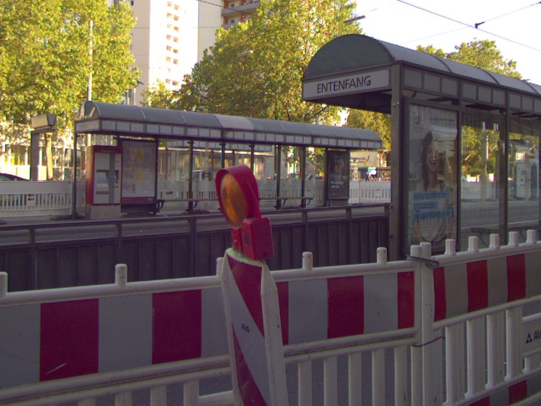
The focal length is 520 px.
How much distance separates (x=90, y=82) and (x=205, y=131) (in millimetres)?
25939

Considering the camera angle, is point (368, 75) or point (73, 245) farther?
point (73, 245)

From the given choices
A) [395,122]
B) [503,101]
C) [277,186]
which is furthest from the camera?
[277,186]

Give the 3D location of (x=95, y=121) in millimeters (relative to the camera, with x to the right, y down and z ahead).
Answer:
(-4400, -1945, 12721)

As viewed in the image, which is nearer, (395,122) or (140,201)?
(395,122)

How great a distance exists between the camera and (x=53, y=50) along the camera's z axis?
3526cm

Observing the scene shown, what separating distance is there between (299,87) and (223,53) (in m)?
47.1

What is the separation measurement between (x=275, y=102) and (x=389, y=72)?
1493 inches

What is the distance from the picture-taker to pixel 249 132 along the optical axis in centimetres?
1625

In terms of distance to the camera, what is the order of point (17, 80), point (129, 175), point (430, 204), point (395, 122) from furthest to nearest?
point (17, 80)
point (129, 175)
point (430, 204)
point (395, 122)

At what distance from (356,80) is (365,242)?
2041 mm

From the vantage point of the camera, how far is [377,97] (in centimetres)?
897

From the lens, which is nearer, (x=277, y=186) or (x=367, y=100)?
(x=367, y=100)

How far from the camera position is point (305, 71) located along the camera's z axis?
755cm

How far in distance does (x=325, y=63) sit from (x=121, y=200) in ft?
31.1

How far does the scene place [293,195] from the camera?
2057 centimetres

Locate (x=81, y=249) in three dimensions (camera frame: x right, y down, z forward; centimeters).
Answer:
(-343, 82, 926)

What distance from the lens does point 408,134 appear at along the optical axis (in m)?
6.76

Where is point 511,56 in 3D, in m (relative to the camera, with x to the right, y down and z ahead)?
(30.50, -18.14, 70.23)

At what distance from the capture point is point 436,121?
715 centimetres

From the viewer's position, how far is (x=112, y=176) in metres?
14.2

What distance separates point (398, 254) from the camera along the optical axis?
6725mm

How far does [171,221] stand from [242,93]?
36.4 metres
